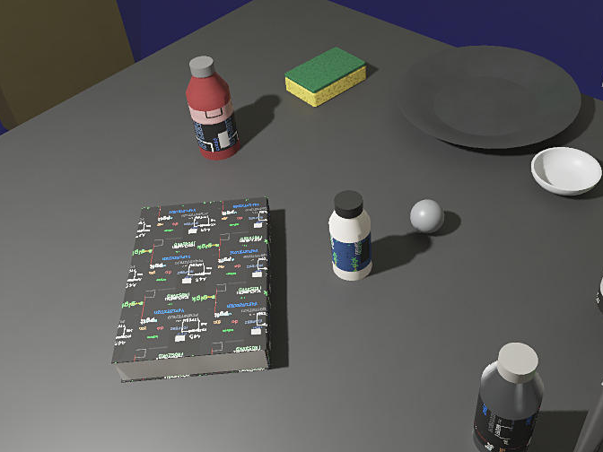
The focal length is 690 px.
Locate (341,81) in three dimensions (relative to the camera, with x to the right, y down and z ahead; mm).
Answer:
(60, -216, 1021)

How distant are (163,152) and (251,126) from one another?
13.0 centimetres

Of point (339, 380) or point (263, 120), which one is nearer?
point (339, 380)

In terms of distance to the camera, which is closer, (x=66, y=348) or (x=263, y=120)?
(x=66, y=348)

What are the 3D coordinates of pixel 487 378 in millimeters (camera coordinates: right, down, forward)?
(152, 125, 556)

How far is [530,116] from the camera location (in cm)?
94.8

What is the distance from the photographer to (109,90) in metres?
1.100

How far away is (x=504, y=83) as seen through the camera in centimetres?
100.9

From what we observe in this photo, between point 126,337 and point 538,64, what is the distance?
70.8cm

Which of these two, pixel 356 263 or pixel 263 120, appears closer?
pixel 356 263

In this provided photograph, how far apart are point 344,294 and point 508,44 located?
2053 millimetres

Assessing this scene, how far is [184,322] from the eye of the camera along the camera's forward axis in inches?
27.81

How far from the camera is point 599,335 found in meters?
0.687

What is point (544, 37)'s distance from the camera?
254.0 cm

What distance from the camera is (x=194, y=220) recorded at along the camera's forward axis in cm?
81.4

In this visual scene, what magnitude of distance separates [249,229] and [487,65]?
0.488m

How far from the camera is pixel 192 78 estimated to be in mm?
882
